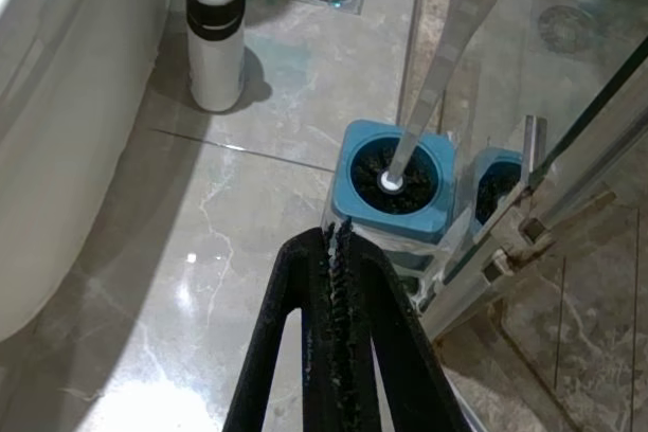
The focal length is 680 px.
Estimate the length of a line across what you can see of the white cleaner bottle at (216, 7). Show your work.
Physical span ≈ 5.7 cm
Edge pixels: (187, 6), (245, 8)
Span in the image = √((245 - 187)² + (8 - 6)²) = 58 px
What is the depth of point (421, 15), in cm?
83.5
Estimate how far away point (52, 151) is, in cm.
59.0
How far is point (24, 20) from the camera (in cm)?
38.5
